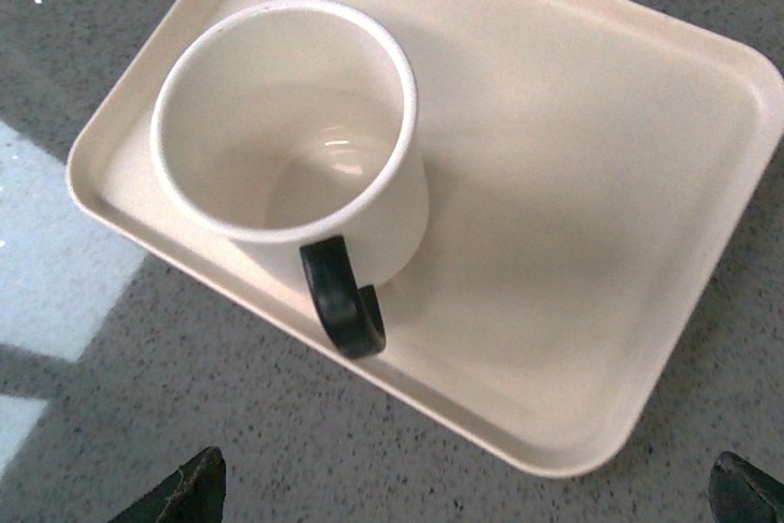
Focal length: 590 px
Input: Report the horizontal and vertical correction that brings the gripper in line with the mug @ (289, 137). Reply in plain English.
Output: In the wrist camera view, aligning the jaws with the mug @ (289, 137) takes a move of 7.0 centimeters to the left and 1.3 centimeters up.
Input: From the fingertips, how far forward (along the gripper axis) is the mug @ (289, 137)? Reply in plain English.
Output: Projected onto the approach axis, the distance from the fingertips to the mug @ (289, 137) comes to 20.9 centimeters.
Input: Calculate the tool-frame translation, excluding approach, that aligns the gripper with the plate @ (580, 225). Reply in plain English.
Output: Aligning the claw with the plate @ (580, 225) in the gripper frame takes 6.6 centimeters to the right and 2.2 centimeters down.
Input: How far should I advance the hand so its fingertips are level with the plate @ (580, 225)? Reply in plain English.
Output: Depth-wise, along the approach, the plate @ (580, 225) lies in front of the fingers by 18.5 centimeters.
